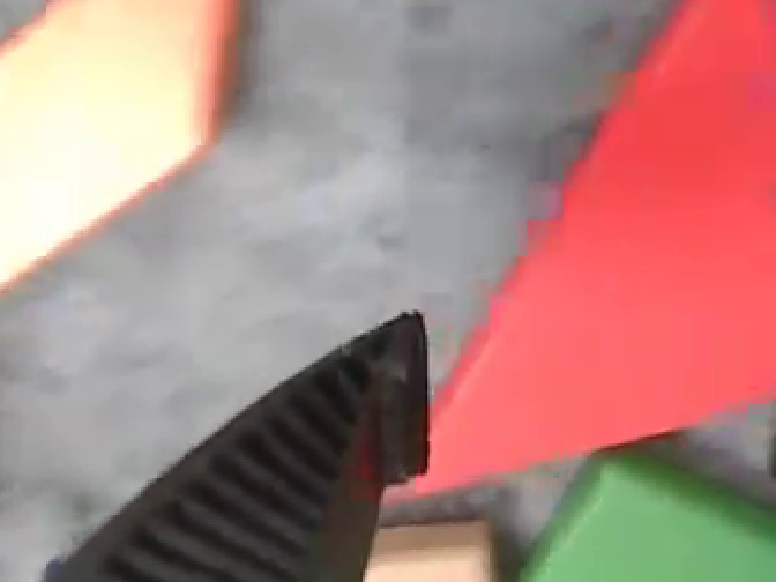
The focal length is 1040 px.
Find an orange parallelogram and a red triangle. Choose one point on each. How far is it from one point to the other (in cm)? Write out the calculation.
Orange parallelogram: pixel (102, 95), depth ≈ 13.6 cm
Red triangle: pixel (657, 310), depth ≈ 14.5 cm
Offset across the image ≈ 7.9 cm
Depth offset = 14.5 - 13.6 = 0.9 cm
Distance = sqrt(offset across the image^2 + depth offset^2) = sqrt(7.9^2 + 0.9^2) = 8.0 cm
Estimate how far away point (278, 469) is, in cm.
10.1
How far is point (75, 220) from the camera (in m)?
0.142
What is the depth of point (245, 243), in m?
0.152
